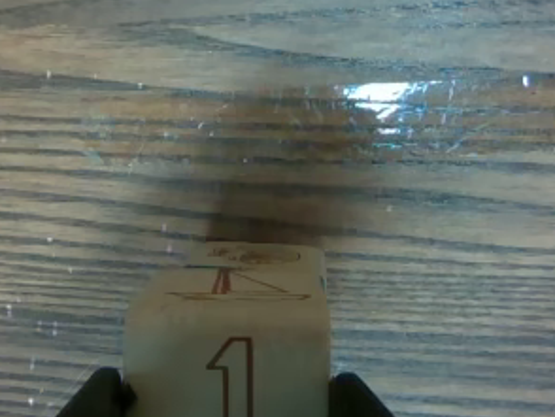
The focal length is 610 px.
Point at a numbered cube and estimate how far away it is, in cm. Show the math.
Position in the image: (227, 321)
Edge pixels: (125, 368), (326, 375)
Apparent span = sqrt((326 - 125)^2 + (375 - 368)^2) = 201 px
Real span: about 2.9 cm
Depth = focal length * real span / apparent span = 610 * 2.9 / 201 = 8.8 cm
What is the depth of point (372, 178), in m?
0.148
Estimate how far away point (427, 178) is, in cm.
14.6
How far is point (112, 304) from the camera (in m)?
0.156
